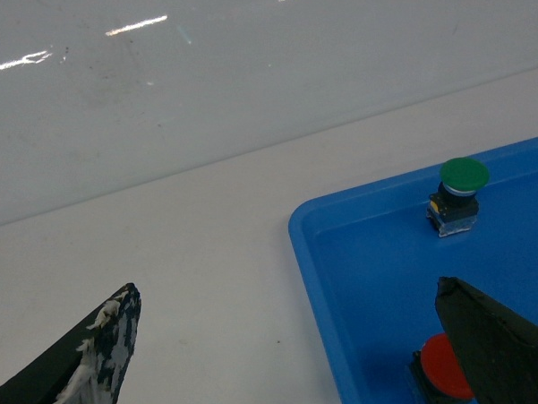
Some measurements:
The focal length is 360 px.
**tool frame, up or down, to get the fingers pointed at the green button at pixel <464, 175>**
Down

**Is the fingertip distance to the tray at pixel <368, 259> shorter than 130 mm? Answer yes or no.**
No

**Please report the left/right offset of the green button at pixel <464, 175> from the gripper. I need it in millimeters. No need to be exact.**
169 mm to the right

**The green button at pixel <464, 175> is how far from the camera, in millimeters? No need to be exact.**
310 mm

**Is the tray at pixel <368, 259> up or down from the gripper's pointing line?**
Down

